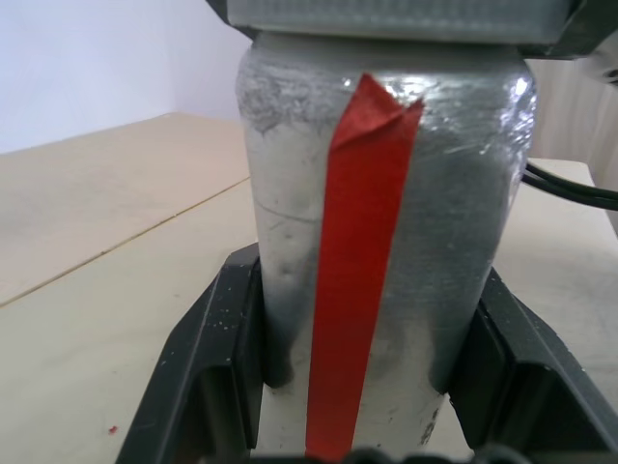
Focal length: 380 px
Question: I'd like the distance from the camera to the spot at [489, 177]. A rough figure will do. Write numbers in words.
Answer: Fifty-five millimetres.

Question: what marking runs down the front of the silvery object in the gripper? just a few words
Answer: a red stripe

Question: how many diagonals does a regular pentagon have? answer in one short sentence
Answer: a regular pentagon has five diagonals.

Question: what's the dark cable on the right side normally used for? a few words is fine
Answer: carrying power or signals

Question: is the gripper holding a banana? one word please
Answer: no

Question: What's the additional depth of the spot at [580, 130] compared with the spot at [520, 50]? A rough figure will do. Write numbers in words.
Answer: Eight hundred thirty-one millimetres.

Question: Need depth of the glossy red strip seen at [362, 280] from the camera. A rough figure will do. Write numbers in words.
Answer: Fifty-eight millimetres.

